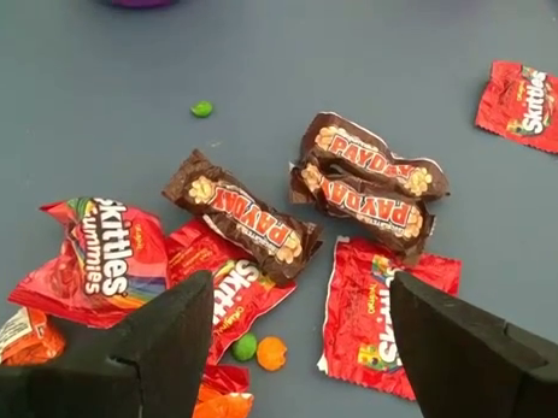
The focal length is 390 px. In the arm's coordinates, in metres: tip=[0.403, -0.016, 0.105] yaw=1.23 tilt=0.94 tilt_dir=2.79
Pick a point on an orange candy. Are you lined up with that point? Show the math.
Orange candy: pixel (270, 353)
Where the gripper would land, going straight down: (285, 370)
Error right in the image ≈ -0.008 m
Error up in the image ≈ 0.008 m
Image right, in the arm's axes = (cos(yaw), sin(yaw)) = (cos(1.23), sin(1.23)) = (0.334, 0.942)
Image up, in the arm's axes = (-sin(yaw), cos(yaw)) = (-0.942, 0.334)
Move = error right * image right + error up * image up = -0.008 * (0.334, 0.942) + 0.008 * (-0.942, 0.334) = (-0.010, -0.005) m
Target = tip + move = (0.403, -0.016) + (-0.010, -0.005) = (0.393, -0.021) m
Length of the move = sqrt((-0.010)^2 + (-0.005)^2) = 0.011 m
Lined up (within 0.02 m)? 0.011 < 0.02, so yes
